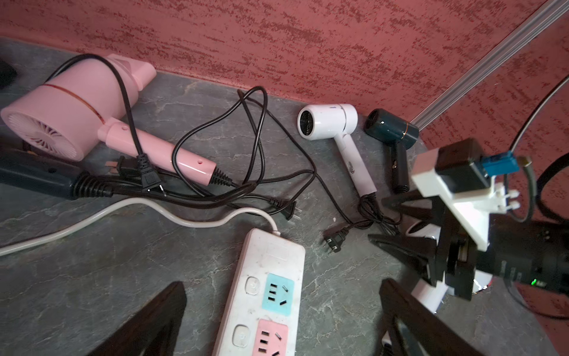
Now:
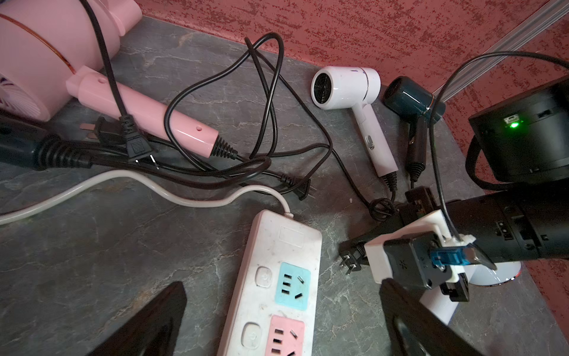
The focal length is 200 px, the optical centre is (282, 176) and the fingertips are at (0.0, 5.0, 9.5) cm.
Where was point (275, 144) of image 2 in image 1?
[263, 172]
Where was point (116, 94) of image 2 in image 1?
[135, 137]
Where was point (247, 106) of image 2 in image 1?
[241, 141]
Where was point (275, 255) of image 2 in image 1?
[263, 267]
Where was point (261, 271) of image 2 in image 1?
[250, 281]
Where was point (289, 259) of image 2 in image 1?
[275, 270]
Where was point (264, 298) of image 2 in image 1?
[252, 304]
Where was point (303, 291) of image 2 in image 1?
[287, 298]
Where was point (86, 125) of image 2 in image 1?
[110, 162]
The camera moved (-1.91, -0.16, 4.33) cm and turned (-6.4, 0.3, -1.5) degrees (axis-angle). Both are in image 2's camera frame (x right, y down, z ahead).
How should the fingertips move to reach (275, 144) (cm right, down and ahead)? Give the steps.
Match in image 1: (263, 172)
Lens distortion: small
Corrected for the turn = (263, 172) rotated by (6.4, -0.3, 1.5) degrees = (262, 149)
Disparity in x = 262 - 275 = -13 px
Pixels from centre = 262 - 282 = -20 px
Depth = (focal length * move right - pixels from centre * move ahead) / disparity = (200 * (-1.91) - (-20) * 4.33) / (-13) = (-382 - (-86.6)) / (-13) = -295.4 / (-13) = 22.7 cm
Right of the camera ~ -0.8 cm
Down from the camera ~ -3.4 cm
Offset = (right, down, depth) - fingertips = (-0.8, -3.4, 22.7) - (0.0, 5.0, 9.5) = (-0.8, -8.4, 13.2) cm
Between the fingers? no
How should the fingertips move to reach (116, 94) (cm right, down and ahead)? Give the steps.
Match in image 1: (135, 137)
Lens distortion: small, but non-square pixels can throw off triangulation
Estimated depth ~ 18.5 cm
Right of the camera ~ -15.4 cm
Down from the camera ~ -7.2 cm
Offset = (right, down, depth) - fingertips = (-15.4, -7.2, 18.5) - (0.0, 5.0, 9.5) = (-15.4, -12.2, 9.0) cm
Between the fingers? no
